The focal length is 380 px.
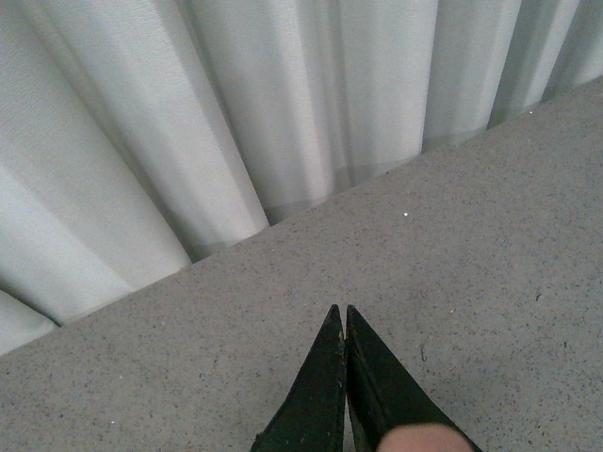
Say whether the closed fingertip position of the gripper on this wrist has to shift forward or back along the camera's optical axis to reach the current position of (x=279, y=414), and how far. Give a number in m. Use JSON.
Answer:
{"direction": "back", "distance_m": 0.038}

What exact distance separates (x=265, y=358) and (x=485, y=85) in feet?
1.453

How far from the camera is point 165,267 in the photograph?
1.448 feet

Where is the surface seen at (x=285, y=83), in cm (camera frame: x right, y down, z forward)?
(-1.6, -14.8, 37.5)

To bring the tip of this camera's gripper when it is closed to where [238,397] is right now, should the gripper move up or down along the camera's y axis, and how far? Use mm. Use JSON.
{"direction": "down", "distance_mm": 134}

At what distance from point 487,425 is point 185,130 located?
14.22 inches

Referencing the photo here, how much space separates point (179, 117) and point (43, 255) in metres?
0.203

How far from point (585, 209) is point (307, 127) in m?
0.319

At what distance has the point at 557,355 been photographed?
1.065 ft

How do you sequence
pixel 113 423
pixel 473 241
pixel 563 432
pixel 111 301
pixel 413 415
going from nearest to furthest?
pixel 413 415
pixel 563 432
pixel 113 423
pixel 473 241
pixel 111 301

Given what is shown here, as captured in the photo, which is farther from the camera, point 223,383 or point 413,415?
point 223,383

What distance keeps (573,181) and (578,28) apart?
256 millimetres

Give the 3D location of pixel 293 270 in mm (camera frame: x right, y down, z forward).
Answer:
(-10, 45, 424)

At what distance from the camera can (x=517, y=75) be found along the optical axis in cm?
53.4

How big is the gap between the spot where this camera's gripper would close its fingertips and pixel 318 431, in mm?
43

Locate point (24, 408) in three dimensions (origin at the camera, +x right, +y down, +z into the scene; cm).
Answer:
(-28.0, 18.0, 37.6)

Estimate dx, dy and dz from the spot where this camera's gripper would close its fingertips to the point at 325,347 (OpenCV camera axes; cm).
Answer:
(-0.3, 0.2, -2.1)

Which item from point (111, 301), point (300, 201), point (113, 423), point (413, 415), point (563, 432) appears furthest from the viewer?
point (300, 201)

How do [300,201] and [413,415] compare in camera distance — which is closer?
[413,415]

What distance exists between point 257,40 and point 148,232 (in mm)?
225

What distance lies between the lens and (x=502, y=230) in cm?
41.1

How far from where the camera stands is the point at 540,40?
48.4 cm

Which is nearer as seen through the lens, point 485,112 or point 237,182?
point 237,182

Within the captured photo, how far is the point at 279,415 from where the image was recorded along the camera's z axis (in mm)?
62

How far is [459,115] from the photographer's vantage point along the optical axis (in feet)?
1.753

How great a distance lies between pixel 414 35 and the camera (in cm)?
38.3

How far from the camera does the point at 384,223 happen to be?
0.443 metres
